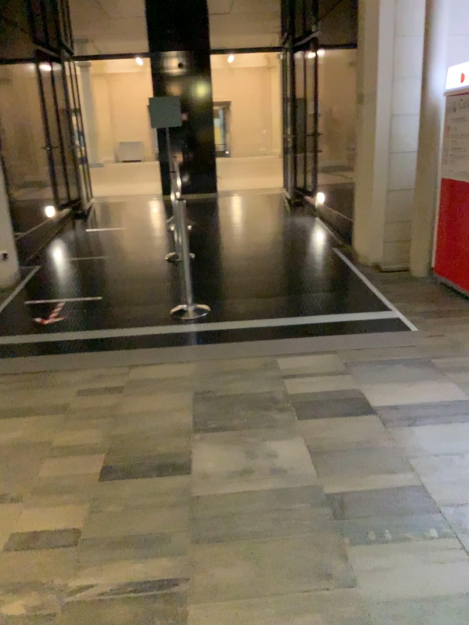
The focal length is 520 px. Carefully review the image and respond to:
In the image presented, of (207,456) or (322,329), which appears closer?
(207,456)

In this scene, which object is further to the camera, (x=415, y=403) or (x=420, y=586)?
(x=415, y=403)

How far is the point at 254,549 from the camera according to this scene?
204 centimetres

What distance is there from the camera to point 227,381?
3490 mm

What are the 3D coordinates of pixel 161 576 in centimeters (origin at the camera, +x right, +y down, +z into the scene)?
(-27, 100, 194)

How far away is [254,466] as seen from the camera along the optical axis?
8.41ft

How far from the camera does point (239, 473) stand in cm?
251

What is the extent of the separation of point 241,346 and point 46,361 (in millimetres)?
1469

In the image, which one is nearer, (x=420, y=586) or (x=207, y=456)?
(x=420, y=586)

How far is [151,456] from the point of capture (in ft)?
8.78

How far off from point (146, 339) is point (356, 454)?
211cm

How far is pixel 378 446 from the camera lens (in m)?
2.66

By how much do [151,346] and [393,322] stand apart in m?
1.96

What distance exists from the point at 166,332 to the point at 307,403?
1.57 m

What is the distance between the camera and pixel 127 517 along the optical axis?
2.24 m

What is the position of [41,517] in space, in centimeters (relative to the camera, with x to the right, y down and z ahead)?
(-83, 92, 227)

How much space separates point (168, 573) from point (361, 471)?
1.02 m

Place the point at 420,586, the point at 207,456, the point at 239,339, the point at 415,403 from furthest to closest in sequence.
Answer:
the point at 239,339 → the point at 415,403 → the point at 207,456 → the point at 420,586

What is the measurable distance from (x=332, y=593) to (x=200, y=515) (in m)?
0.65

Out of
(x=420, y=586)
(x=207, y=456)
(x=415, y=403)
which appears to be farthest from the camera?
(x=415, y=403)

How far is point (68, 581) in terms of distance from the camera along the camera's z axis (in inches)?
76.2

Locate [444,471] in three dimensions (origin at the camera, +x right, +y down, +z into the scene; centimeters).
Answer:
(98, 77, 244)

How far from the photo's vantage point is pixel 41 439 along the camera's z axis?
9.42ft
